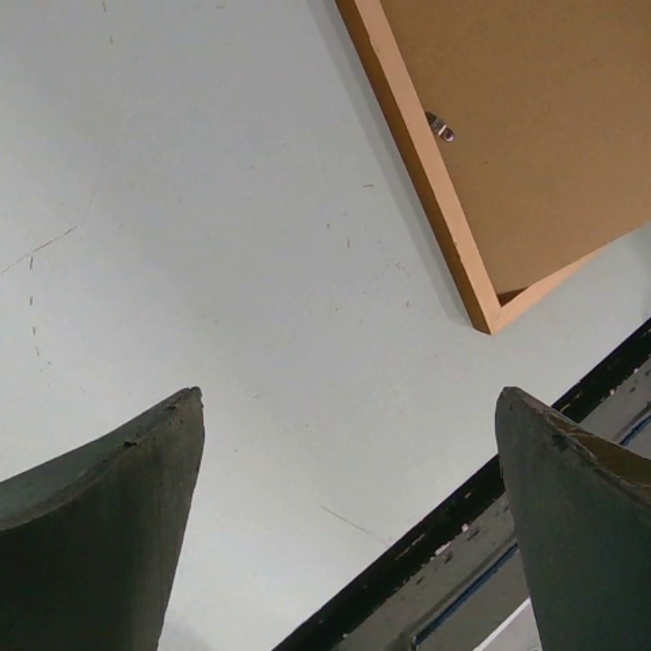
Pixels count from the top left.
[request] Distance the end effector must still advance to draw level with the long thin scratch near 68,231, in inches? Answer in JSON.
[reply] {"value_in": 5.7}
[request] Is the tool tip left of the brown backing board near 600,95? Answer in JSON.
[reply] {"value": true}
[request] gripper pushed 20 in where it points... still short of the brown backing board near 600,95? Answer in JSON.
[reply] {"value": false}
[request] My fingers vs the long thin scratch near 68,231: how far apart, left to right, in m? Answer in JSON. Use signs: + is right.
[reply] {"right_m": -0.143}
